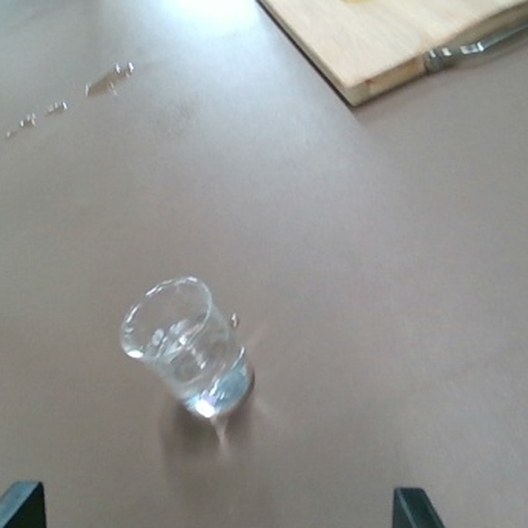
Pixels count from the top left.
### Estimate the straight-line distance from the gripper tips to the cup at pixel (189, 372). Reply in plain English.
The straight-line distance between the gripper tips and the cup at pixel (189, 372) is 12.5 cm.

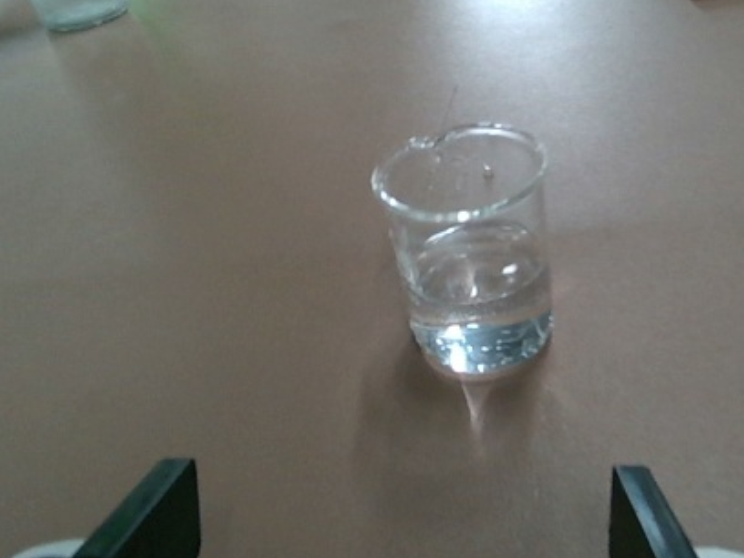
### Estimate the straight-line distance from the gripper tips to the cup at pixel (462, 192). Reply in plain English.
The straight-line distance between the gripper tips and the cup at pixel (462, 192) is 8.1 cm.

